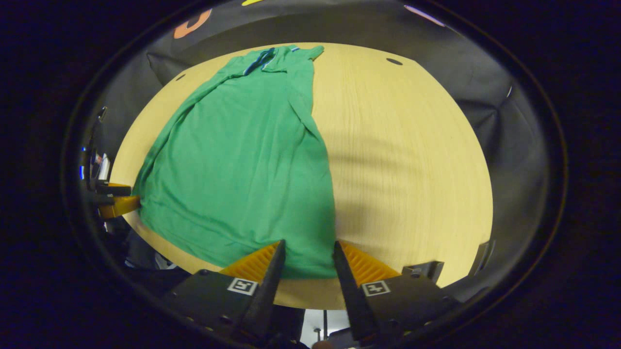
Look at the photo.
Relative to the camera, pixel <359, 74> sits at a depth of 236 millimetres.
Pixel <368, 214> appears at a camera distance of 145 millimetres.
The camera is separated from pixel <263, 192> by 151 millimetres.
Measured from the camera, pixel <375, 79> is 231 millimetres away.
